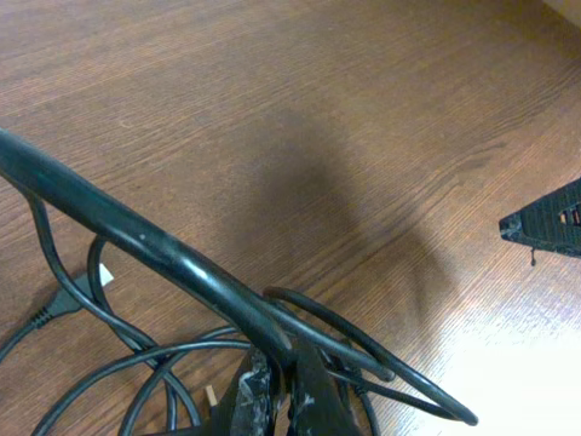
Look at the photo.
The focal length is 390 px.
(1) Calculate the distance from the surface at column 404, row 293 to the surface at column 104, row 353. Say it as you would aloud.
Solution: Twenty-two centimetres.
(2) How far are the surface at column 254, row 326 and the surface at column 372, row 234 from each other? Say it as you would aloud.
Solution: Twenty-seven centimetres.
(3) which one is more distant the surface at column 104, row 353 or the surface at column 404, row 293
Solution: The surface at column 404, row 293.
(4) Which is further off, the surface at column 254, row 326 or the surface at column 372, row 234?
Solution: The surface at column 372, row 234.
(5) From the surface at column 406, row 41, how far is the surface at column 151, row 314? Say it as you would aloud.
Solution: Forty-four centimetres.
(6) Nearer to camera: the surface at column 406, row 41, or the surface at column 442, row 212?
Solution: The surface at column 442, row 212.
